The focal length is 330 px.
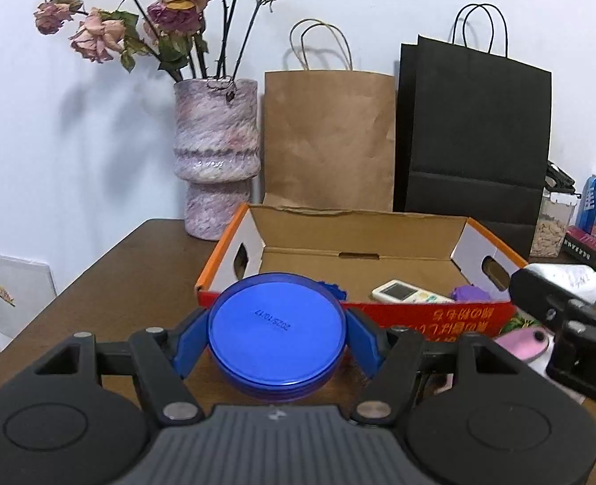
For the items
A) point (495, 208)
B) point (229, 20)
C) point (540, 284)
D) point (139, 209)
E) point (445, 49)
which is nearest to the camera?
point (540, 284)

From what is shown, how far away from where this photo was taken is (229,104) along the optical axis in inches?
16.15

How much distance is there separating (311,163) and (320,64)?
0.176m

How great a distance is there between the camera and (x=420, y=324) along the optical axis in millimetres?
241

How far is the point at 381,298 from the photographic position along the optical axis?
346 mm

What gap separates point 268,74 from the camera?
0.469m

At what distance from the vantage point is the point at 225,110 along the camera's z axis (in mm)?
409

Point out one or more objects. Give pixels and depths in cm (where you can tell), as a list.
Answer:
- brown paper bag (326, 137): 47.4 cm
- white remote control (406, 292): 34.8 cm
- cardboard box (431, 314): 23.7 cm
- round blue lidded container (276, 327): 14.2 cm
- black paper bag (474, 132): 41.7 cm
- bottle (567, 277)

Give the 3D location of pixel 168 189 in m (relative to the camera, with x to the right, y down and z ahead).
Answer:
(-0.244, -0.098, 0.583)

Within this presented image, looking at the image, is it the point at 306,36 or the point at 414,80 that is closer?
the point at 414,80

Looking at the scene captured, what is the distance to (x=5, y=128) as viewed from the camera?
1.736 ft

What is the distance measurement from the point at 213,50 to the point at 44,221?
22.10 inches

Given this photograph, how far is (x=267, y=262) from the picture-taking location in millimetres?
434

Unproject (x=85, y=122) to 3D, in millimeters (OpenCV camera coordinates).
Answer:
(-424, -241, 532)

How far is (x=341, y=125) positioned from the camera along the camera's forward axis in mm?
466

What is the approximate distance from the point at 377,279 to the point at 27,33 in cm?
88.0

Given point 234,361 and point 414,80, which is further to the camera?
point 414,80

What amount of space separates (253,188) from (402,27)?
39.0 cm
